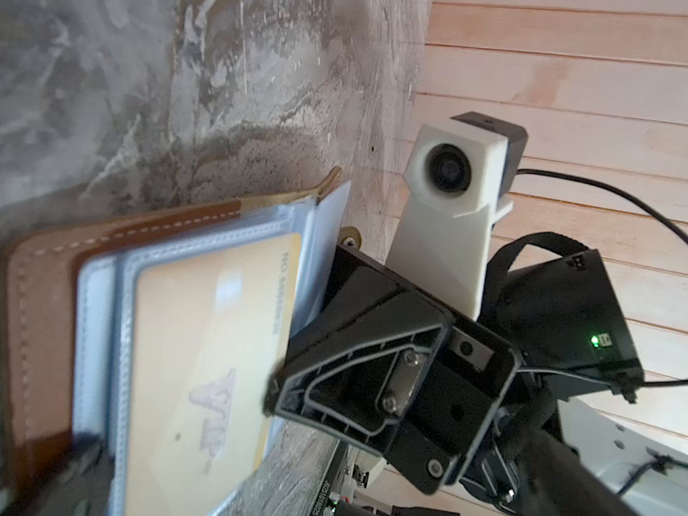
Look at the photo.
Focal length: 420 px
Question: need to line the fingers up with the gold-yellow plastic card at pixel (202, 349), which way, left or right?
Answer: It's left for the gold-yellow plastic card at pixel (202, 349).

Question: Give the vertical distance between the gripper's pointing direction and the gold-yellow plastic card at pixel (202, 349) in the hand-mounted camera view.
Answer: 0.9cm up.

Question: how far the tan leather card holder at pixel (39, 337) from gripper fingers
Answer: approx 6.0cm

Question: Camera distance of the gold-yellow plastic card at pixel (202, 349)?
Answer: 11.0cm from the camera.

